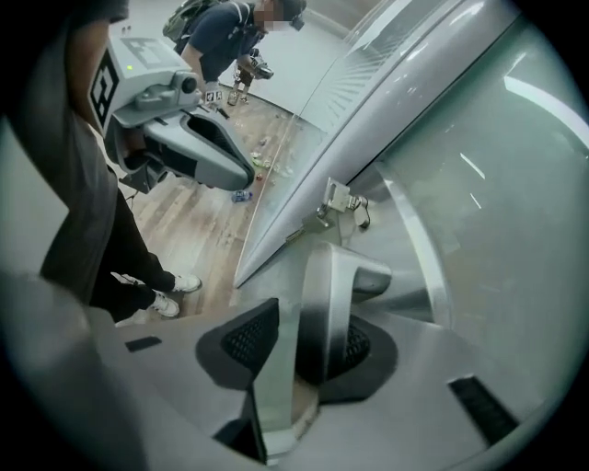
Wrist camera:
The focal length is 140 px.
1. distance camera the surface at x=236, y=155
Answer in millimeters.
121 millimeters
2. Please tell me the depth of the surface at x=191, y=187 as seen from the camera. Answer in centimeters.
111.0 centimeters
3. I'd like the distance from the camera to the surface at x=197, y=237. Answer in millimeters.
970 millimeters
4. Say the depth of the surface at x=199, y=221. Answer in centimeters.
102.3 centimeters
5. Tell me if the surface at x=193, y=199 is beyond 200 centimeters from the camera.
no
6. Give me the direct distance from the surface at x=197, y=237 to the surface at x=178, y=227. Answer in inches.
7.8 inches
